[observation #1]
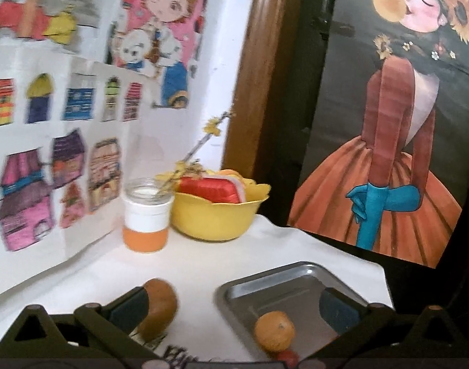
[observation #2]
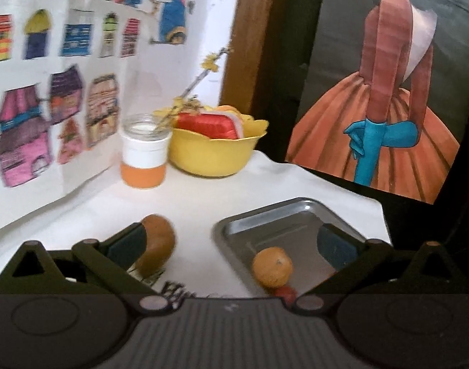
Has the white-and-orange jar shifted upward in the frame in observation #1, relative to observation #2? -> No.
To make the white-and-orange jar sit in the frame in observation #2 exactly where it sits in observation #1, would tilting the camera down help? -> No.
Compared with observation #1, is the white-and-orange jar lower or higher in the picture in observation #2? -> Higher.
